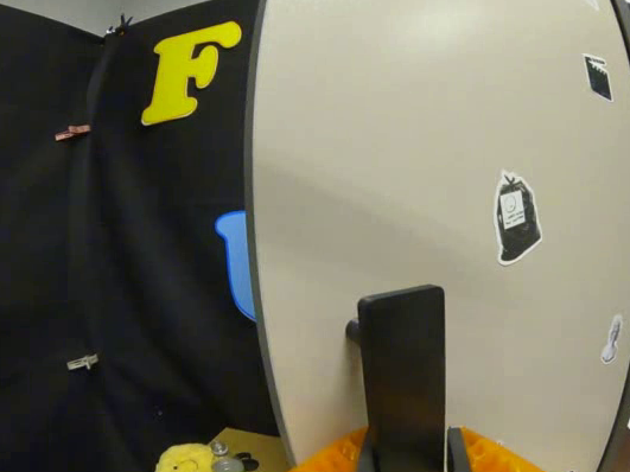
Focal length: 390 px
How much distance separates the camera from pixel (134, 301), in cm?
About 90.6 centimeters
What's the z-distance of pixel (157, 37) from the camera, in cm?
About 90.0 centimeters
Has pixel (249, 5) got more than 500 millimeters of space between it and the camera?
Yes
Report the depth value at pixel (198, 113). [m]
About 0.867 meters
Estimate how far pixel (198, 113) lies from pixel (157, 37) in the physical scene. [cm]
About 36.6 centimeters
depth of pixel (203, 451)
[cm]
About 61.7 centimeters
